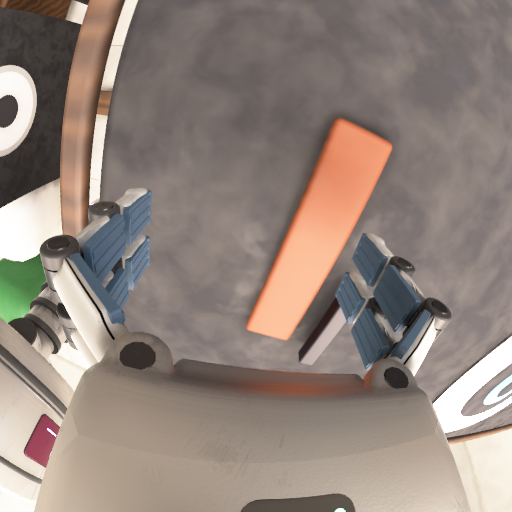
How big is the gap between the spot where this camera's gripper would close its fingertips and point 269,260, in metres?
0.090

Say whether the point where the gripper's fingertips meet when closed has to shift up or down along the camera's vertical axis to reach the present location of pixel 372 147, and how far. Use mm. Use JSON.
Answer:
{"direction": "up", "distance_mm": 74}

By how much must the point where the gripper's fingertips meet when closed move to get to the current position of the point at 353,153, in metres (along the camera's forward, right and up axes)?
(0.023, 0.072, 0.069)

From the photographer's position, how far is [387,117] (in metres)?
0.164

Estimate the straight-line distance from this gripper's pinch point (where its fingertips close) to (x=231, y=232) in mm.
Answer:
81

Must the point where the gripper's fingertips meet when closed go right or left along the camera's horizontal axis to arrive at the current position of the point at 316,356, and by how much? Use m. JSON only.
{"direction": "right", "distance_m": 0.065}

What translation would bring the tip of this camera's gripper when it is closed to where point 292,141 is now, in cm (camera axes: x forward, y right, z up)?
(3.4, 2.9, 8.1)

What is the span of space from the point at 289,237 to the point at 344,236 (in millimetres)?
45

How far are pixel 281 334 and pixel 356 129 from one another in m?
0.207

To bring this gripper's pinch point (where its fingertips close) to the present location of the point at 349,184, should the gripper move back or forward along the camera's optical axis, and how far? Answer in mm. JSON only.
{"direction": "forward", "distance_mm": 35}

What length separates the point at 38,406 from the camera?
28.3 centimetres

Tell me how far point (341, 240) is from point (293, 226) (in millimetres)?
42

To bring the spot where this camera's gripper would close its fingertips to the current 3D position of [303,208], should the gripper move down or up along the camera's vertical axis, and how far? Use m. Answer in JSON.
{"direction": "up", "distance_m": 0.032}

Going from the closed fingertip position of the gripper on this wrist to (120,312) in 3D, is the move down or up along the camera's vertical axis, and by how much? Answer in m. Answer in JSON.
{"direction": "down", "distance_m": 0.019}

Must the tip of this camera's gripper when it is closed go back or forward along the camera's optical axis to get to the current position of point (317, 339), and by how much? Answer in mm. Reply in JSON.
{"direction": "forward", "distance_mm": 96}

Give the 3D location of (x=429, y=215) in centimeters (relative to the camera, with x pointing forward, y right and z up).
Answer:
(20.0, 15.7, 3.7)

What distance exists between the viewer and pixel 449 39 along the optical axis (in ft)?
0.389

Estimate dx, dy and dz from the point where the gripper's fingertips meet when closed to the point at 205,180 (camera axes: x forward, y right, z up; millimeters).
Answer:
(55, -39, 56)

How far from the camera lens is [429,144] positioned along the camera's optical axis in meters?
0.169

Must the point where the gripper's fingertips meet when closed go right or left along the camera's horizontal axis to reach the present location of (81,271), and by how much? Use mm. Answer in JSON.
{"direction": "left", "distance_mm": 50}
